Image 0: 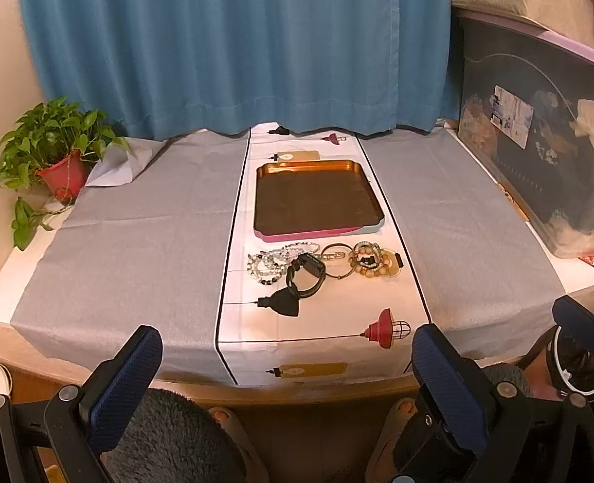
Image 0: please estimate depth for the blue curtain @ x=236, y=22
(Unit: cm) roughly 63.1 centimeters
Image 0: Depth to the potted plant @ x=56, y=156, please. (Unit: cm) roughly 59.8 centimeters
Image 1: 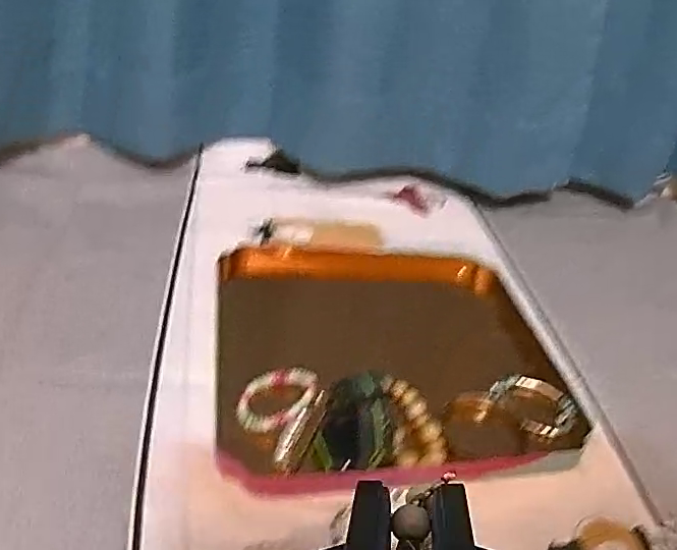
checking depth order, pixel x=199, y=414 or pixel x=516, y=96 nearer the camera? pixel x=199, y=414
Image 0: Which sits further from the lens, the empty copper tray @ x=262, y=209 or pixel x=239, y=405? pixel x=239, y=405
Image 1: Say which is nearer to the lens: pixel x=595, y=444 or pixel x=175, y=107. pixel x=595, y=444
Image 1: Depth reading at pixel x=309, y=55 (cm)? roughly 65.7 centimeters
